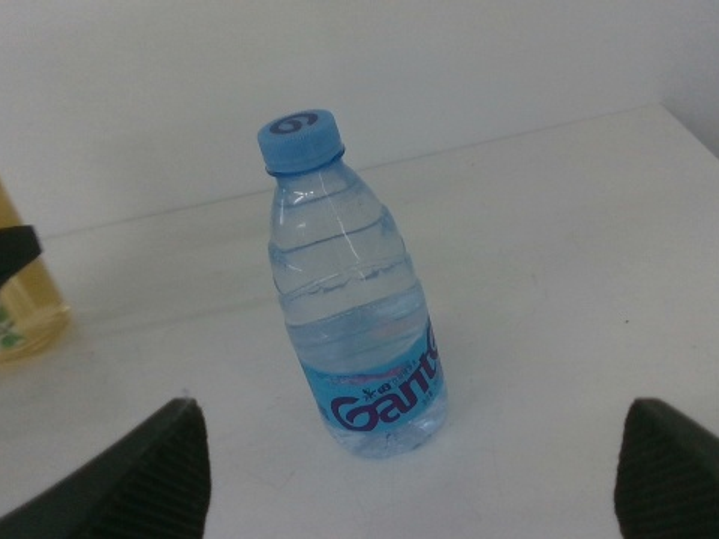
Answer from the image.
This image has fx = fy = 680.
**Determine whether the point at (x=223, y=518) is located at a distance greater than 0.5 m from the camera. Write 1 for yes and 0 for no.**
0

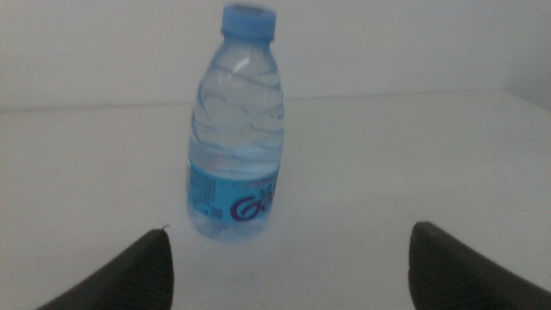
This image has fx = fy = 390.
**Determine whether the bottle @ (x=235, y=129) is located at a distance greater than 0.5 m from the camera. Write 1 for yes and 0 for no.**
0

